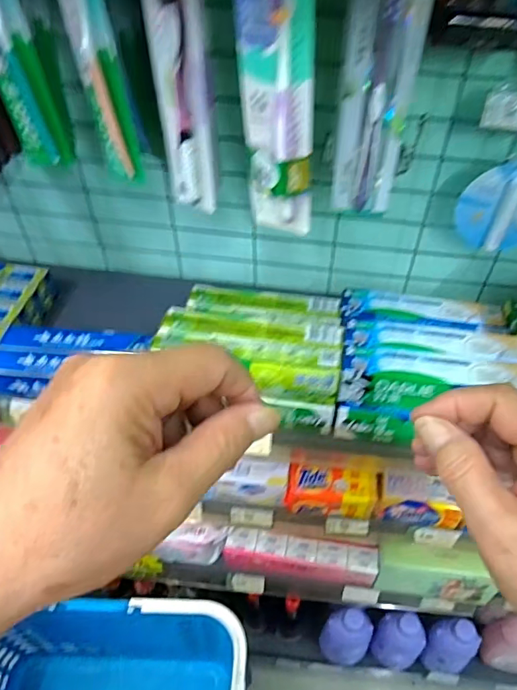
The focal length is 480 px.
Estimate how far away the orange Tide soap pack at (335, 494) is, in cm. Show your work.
Edges: (286, 486), (377, 496)
True size ≈ 12.4 cm
Size in the image = sqrt((377 - 286)^2 + (496 - 486)^2) = 92 px
Distance from the camera = focal length * true size / size in the image = 480 * 12.4 / 92 = 64.7 cm
